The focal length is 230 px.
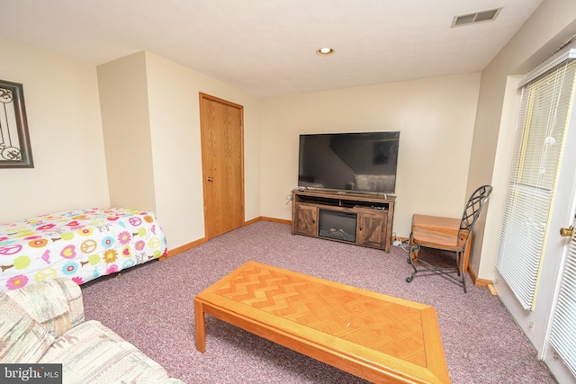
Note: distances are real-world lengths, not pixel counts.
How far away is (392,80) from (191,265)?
3.59m

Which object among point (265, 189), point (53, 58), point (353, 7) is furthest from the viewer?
point (265, 189)

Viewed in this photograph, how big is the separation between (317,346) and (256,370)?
23.5 inches

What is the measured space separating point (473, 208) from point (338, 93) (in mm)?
2444

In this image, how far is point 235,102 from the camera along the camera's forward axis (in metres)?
3.77

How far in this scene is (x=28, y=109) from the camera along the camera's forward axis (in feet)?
8.12

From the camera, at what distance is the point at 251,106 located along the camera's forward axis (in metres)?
4.19

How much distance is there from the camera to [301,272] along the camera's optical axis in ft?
8.57

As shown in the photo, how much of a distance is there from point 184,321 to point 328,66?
9.88 feet

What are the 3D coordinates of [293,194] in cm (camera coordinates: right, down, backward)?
(9, 4, -378)

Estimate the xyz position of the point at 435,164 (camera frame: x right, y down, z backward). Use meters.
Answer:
(2.06, -0.39, -3.27)

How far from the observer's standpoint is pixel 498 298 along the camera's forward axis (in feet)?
6.96

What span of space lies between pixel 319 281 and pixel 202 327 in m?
0.81

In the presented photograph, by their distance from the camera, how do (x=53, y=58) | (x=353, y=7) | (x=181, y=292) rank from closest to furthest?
(x=353, y=7), (x=181, y=292), (x=53, y=58)

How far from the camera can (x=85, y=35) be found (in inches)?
86.0

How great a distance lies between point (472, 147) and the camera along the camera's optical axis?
2.98 metres

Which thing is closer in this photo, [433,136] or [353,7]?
[353,7]

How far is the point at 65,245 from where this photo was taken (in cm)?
204

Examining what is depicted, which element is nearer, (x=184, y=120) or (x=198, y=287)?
(x=198, y=287)

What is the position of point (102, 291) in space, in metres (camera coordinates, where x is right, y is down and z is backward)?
(-1.75, 0.94, -2.19)

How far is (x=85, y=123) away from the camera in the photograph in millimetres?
2896

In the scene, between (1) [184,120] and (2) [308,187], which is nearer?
(1) [184,120]

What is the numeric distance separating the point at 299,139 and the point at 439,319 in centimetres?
306
